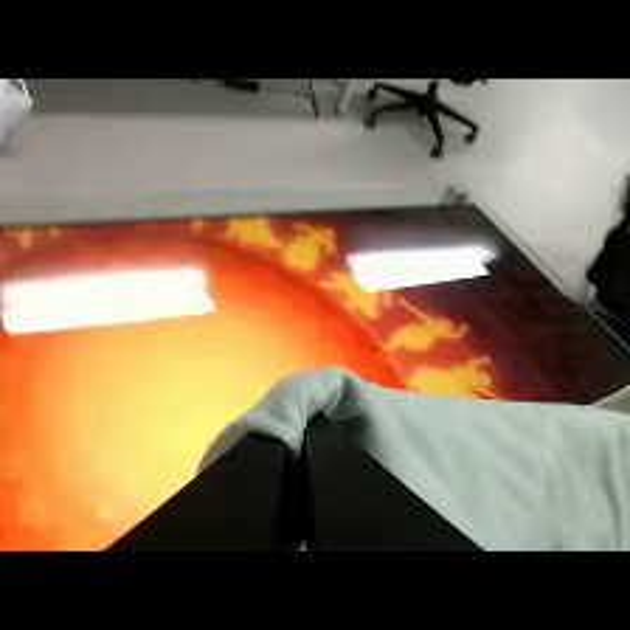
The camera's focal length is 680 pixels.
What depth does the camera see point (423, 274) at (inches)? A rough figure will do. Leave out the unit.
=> 49
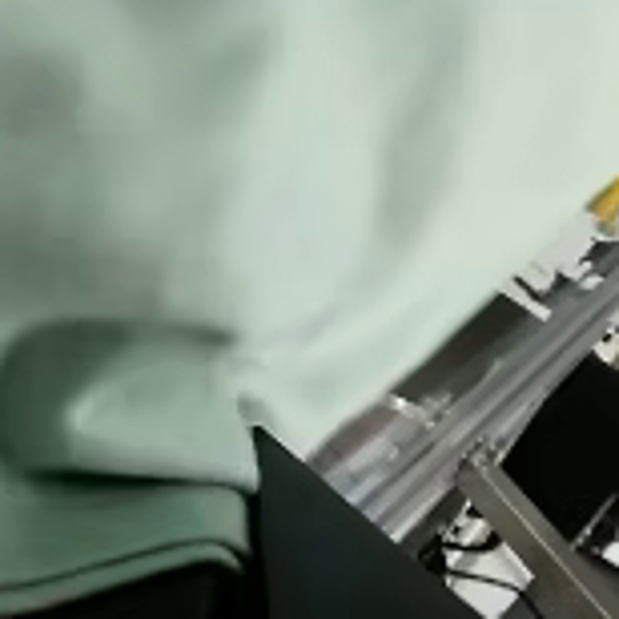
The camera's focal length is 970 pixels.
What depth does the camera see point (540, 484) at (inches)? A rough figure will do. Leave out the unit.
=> 26
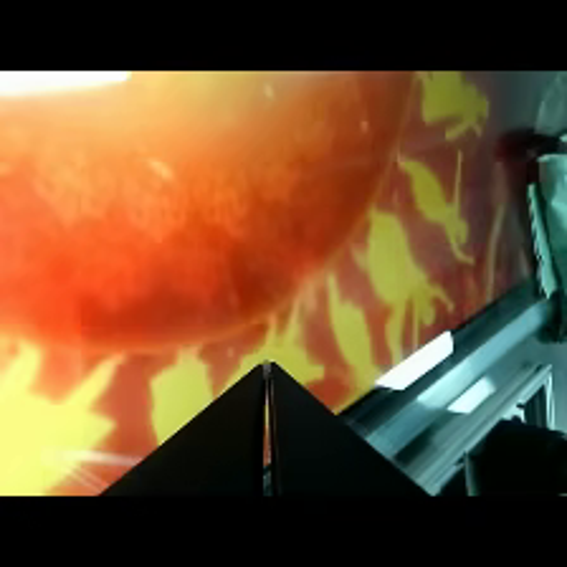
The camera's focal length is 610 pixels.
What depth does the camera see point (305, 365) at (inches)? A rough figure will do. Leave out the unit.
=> 21
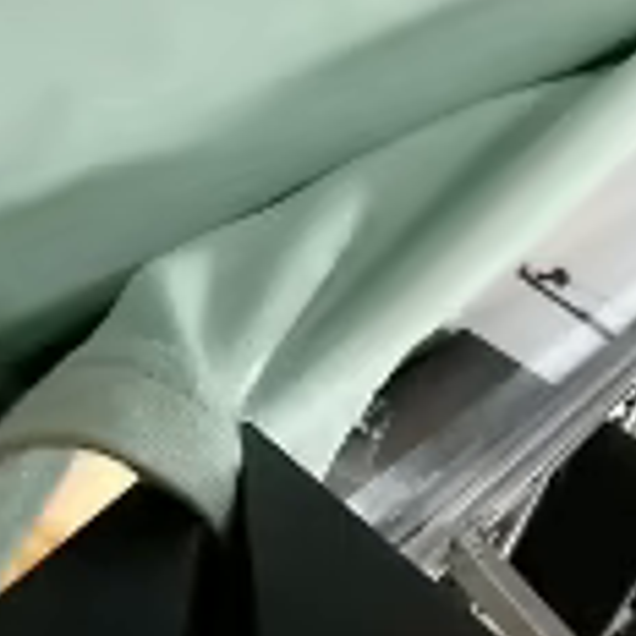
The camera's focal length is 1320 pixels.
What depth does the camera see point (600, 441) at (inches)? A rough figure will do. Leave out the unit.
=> 32
